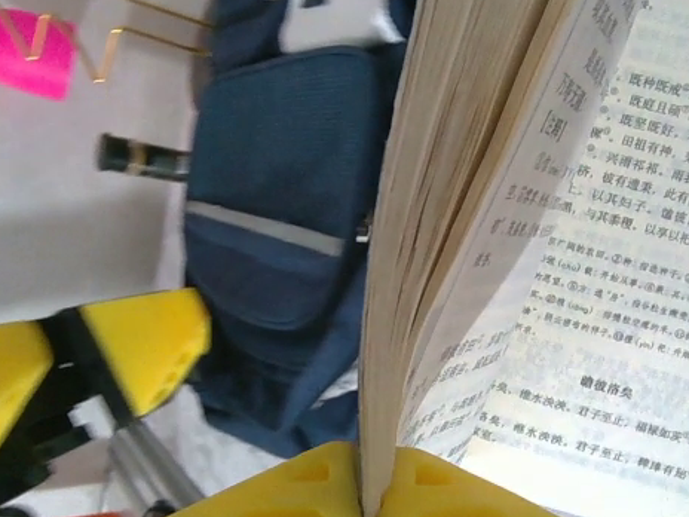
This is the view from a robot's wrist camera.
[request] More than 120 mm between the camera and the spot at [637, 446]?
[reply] yes
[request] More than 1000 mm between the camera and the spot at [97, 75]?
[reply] no
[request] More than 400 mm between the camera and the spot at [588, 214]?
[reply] no
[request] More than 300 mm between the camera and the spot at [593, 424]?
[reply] no
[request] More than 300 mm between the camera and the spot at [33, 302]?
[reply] yes
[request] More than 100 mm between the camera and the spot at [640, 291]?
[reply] yes
